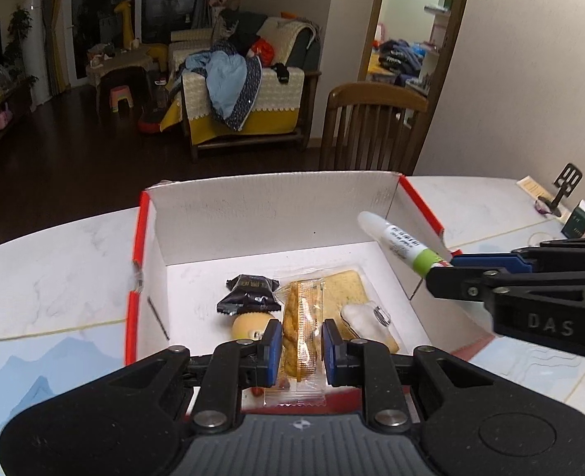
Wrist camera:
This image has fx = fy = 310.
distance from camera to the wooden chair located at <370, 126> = 42.7 in
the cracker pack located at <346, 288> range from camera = 12.4 in
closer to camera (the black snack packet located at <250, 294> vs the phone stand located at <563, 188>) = the black snack packet
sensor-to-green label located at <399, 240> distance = 8.0 in
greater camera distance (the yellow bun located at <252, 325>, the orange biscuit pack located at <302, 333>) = the yellow bun
